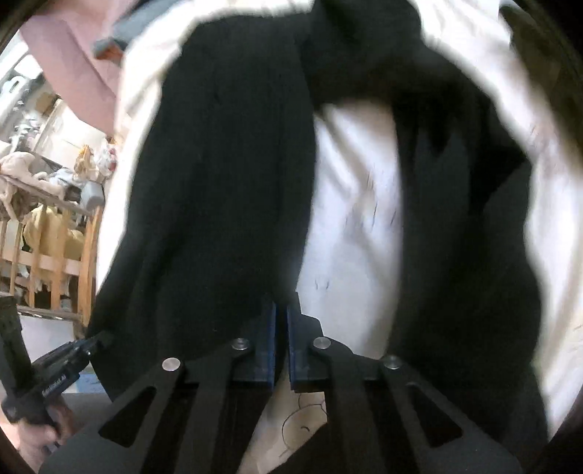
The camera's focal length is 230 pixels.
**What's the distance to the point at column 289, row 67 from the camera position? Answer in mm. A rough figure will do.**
156

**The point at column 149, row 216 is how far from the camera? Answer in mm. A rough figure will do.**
180

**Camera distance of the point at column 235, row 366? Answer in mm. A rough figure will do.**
68

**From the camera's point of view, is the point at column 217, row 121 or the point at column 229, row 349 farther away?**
point at column 217, row 121

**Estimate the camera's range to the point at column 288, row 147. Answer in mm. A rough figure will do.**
150

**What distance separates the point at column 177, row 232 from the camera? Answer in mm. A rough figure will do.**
165

